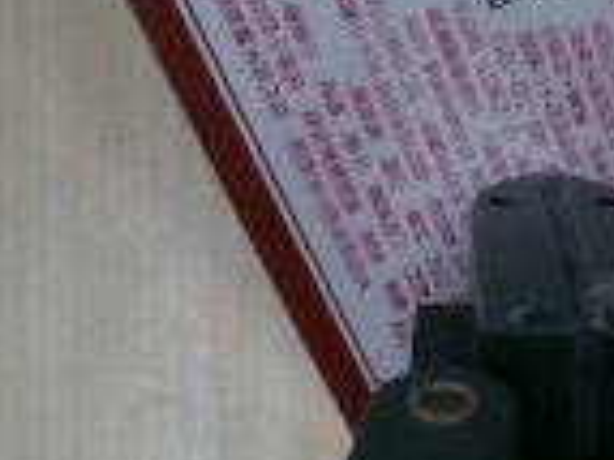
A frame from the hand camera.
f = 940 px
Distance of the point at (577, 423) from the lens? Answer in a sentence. Measured from the camera, the point at (577, 423) is 0.069 meters away.
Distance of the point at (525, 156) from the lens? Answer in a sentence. Measured from the camera, the point at (525, 156) is 0.099 meters away.
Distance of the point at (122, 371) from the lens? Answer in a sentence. Measured from the camera, the point at (122, 371) is 0.150 meters away.
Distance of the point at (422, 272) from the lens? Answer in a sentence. Measured from the camera, the point at (422, 272) is 0.096 meters away.
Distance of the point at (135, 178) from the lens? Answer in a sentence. Measured from the camera, the point at (135, 178) is 0.165 meters away.
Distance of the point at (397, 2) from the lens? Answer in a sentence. Measured from the camera, the point at (397, 2) is 0.110 meters away.
